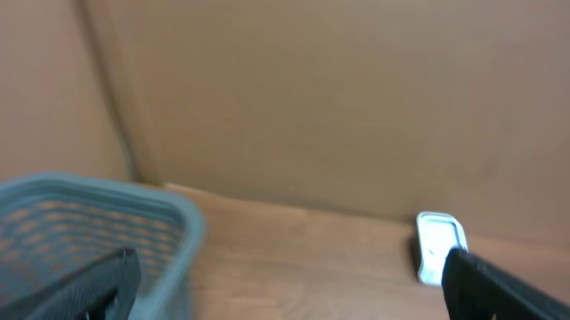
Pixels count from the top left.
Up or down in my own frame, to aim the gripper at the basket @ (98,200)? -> Down.
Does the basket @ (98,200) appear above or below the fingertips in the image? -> Above.
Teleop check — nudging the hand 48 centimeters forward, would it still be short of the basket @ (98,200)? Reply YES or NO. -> NO.
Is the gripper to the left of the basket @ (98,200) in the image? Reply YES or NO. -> NO.
